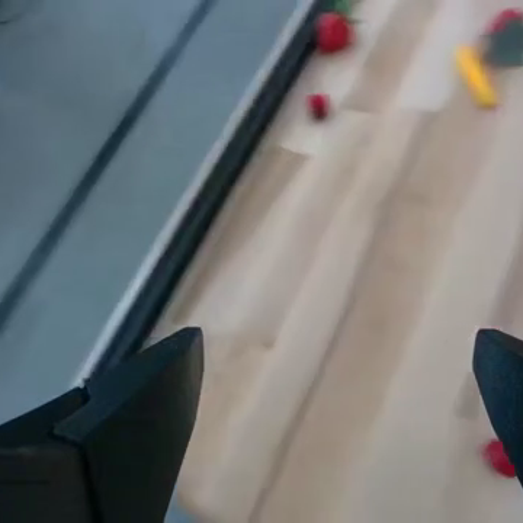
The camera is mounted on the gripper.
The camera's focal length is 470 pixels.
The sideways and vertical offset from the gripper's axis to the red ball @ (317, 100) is 0.006m to the right and 0.051m up.
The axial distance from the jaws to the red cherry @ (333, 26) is 0.376m.
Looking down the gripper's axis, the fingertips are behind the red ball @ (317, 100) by 0.333m.
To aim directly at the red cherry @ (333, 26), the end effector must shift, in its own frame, up.
